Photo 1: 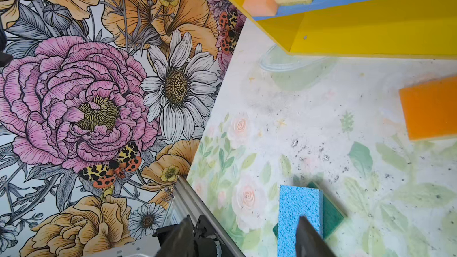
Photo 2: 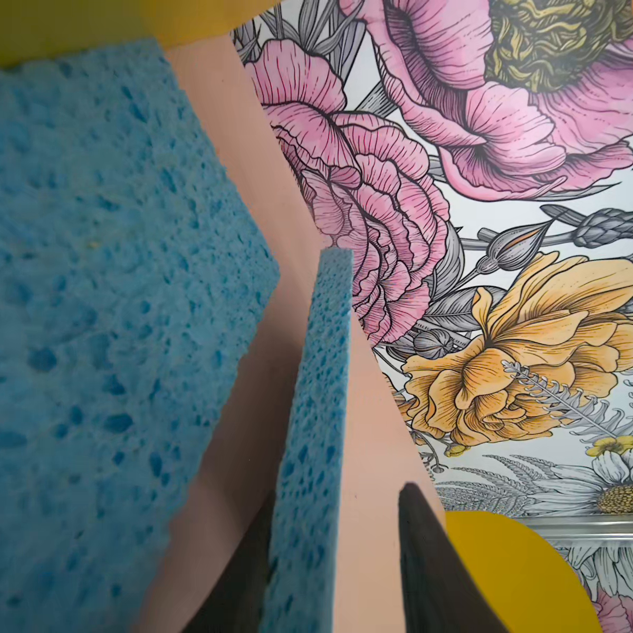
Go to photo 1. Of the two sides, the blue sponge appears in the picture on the right.
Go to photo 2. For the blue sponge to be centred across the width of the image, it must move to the right.
